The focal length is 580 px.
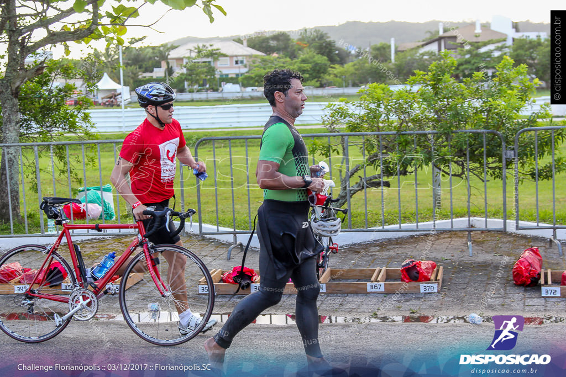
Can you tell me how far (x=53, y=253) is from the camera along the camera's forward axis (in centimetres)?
483

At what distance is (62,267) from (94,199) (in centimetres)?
521

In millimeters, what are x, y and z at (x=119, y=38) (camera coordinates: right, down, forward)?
(-2467, -2255, 8688)

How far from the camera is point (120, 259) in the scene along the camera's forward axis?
185 inches

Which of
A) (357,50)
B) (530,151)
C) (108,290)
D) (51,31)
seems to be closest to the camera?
(108,290)

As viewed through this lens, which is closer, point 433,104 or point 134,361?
point 134,361

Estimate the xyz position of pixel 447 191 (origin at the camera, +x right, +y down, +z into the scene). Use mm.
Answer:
(2907, 59, 10203)

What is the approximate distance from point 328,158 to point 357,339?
3.40 meters

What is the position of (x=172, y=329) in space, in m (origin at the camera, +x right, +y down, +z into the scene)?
(-0.90, 1.15, 4.70)

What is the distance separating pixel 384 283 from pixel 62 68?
6735 millimetres

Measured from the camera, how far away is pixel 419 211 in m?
9.96

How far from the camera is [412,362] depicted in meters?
4.12

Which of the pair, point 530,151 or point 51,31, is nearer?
point 530,151

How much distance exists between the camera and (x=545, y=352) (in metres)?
4.22

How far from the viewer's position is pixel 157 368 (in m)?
4.18

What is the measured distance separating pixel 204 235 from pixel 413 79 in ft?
12.0

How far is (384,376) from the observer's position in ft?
12.9

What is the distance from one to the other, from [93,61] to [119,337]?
6674 mm

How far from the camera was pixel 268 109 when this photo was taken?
107 feet

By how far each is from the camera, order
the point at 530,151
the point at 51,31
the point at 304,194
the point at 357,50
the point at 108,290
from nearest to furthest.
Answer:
the point at 304,194
the point at 108,290
the point at 530,151
the point at 51,31
the point at 357,50

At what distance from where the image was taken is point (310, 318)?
3916 mm

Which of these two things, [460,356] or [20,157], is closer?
[460,356]

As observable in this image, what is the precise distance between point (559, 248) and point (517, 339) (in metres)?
2.72
